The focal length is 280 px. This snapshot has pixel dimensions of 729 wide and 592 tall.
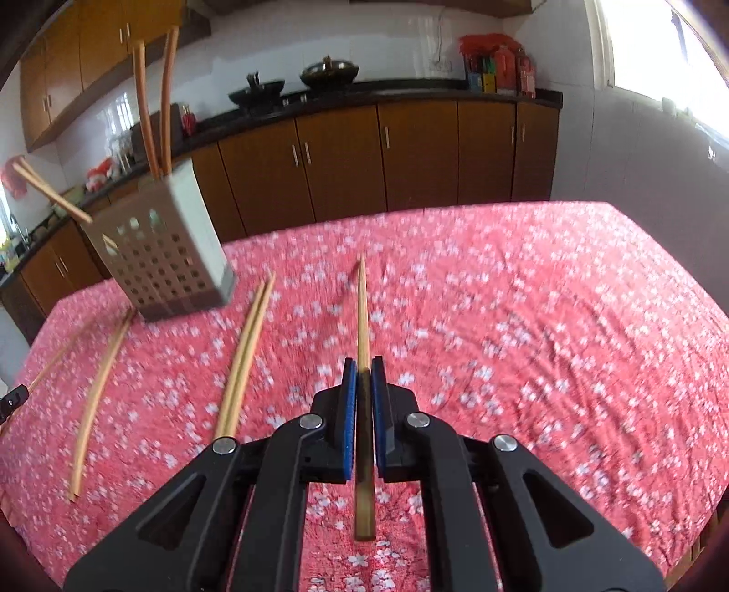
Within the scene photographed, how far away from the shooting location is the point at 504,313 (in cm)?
22.1

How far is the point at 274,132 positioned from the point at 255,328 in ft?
3.926

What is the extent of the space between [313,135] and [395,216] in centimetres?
103.1

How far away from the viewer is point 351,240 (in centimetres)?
33.4

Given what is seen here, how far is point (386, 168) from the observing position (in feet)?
4.288

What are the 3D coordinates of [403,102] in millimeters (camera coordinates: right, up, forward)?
(186, 911, 1091)

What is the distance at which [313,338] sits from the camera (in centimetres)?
22.6

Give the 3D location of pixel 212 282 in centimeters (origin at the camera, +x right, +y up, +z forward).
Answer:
(-15.0, 1.4, 25.0)

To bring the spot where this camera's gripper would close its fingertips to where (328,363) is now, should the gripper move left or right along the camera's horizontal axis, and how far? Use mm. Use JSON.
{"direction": "left", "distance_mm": 28}

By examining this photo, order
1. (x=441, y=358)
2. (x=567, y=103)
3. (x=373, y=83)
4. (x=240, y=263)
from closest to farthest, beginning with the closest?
(x=441, y=358) → (x=240, y=263) → (x=567, y=103) → (x=373, y=83)

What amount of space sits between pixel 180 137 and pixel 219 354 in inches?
74.61

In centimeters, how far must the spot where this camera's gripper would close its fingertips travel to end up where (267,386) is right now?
10.2

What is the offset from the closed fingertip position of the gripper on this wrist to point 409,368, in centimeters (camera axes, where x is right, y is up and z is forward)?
(3.1, -1.5, 6.6)

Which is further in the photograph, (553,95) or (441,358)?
(553,95)

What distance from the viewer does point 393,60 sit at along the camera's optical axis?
134.1 centimetres

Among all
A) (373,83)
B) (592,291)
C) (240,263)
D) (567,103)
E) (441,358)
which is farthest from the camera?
(373,83)

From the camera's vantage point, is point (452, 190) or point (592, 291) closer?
point (592, 291)

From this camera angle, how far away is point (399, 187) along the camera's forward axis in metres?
1.384

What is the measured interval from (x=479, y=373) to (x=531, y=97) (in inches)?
70.60

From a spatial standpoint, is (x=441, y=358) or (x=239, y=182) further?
(x=239, y=182)

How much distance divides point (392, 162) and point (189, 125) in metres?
1.318

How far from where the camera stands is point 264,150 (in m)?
1.131

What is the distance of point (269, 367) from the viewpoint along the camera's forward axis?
20.7 cm

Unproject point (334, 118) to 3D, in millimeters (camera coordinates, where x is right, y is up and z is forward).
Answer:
(-133, 811, 1100)

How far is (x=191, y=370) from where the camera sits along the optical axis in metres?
0.209

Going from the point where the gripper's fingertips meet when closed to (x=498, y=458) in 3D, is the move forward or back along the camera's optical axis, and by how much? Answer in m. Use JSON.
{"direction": "back", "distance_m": 0.074}

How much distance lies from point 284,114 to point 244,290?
1.136m
